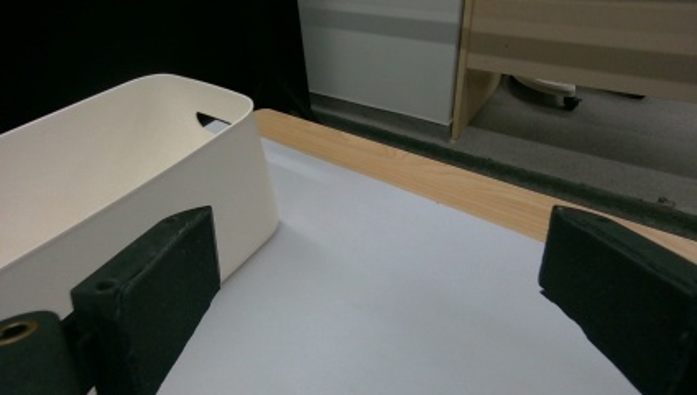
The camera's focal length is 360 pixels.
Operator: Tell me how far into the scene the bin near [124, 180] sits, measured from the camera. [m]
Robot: Roughly 0.398 metres from the viewpoint.
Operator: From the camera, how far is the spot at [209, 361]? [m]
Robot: About 0.293 metres.
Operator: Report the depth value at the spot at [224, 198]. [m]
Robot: That's 0.302 metres.
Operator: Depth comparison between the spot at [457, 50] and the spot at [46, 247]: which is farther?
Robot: The spot at [457, 50], by depth.
